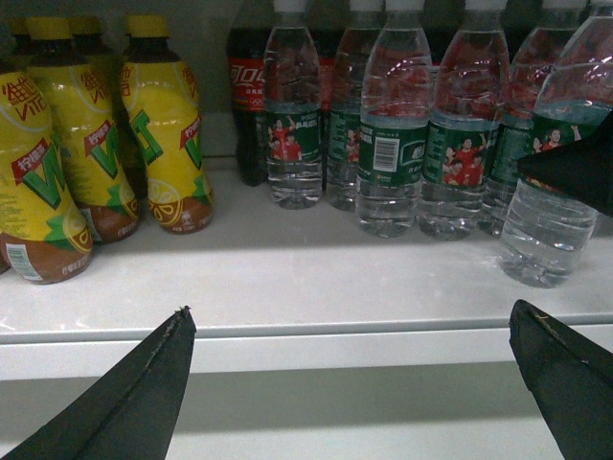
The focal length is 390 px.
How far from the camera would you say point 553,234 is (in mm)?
300

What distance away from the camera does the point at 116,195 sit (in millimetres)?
374

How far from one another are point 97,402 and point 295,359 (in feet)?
0.777

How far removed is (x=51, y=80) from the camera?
30.7 cm

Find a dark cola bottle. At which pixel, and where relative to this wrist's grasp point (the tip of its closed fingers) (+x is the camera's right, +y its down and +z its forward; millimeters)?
(247, 96), offset (-87, -190, 347)

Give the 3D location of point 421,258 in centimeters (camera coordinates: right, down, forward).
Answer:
(10.4, 1.8, 37.2)

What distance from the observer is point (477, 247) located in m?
0.384

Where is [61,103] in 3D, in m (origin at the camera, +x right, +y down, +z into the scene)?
(-0.209, -0.113, 0.315)

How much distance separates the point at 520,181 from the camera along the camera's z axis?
12.15 inches

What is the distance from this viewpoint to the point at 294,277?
34.9cm

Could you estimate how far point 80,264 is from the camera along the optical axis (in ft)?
1.129

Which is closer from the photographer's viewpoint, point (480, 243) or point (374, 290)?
point (374, 290)

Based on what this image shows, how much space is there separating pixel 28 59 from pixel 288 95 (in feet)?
0.746

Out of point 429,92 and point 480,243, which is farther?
point 480,243

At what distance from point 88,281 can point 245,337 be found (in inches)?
6.27

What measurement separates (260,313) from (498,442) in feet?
1.196

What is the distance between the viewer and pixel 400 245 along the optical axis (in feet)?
1.281
